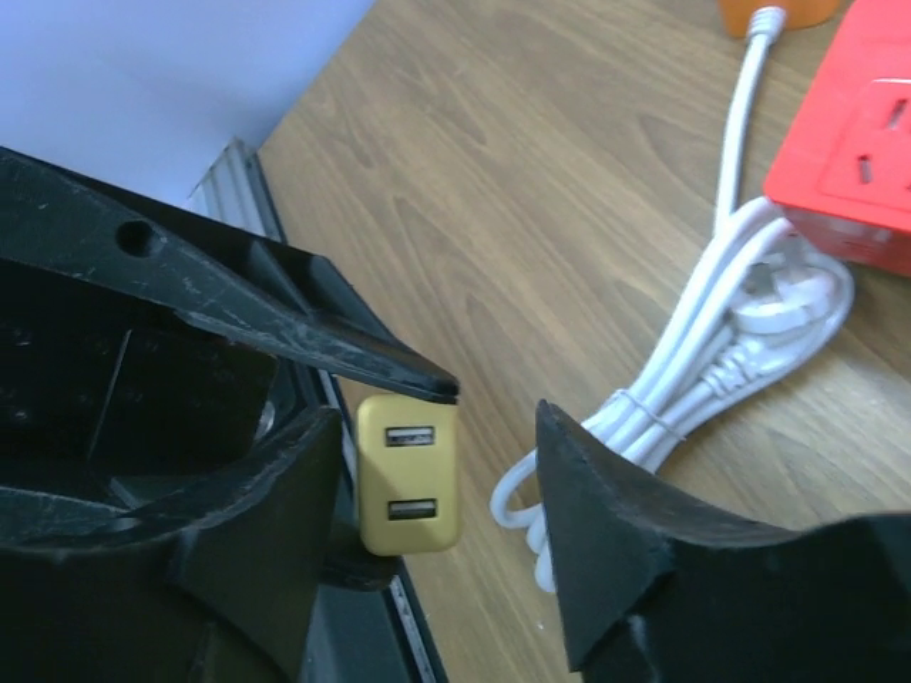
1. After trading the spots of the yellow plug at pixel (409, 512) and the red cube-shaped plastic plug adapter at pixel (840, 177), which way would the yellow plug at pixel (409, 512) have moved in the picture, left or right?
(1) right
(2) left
(1) right
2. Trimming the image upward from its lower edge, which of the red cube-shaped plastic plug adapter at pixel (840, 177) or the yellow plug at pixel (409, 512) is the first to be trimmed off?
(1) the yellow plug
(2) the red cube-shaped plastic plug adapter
(1) the yellow plug
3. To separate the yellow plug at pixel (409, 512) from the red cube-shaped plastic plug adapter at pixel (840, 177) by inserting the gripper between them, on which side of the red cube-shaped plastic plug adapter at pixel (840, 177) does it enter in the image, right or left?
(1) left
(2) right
(1) left
